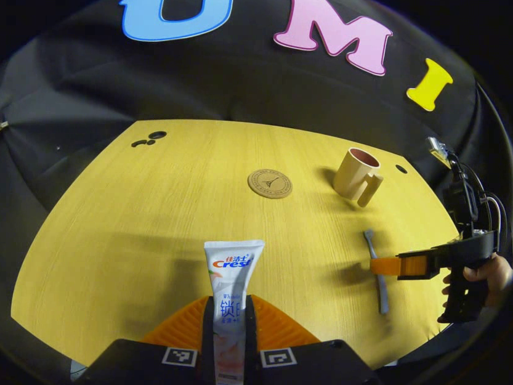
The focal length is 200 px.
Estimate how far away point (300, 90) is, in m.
0.447
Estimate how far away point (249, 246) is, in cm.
14.7
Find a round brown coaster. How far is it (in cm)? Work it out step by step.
Location: (270, 183)
Edge pixels: (247, 180), (292, 187)
Size in the image = √((292 - 247)² + (187 - 180)²) = 46 px
Physical size ≈ 9.3 cm
Distance from the camera = focal length × physical size / size in the image = 200 × 9.3 / 46 = 40.4 cm
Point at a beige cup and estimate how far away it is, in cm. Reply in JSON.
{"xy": [356, 174], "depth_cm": 33.3}
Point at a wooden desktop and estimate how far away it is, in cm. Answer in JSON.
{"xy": [134, 232], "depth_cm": 27.6}
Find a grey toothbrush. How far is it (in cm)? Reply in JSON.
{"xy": [382, 294], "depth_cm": 22.3}
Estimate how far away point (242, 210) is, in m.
0.331
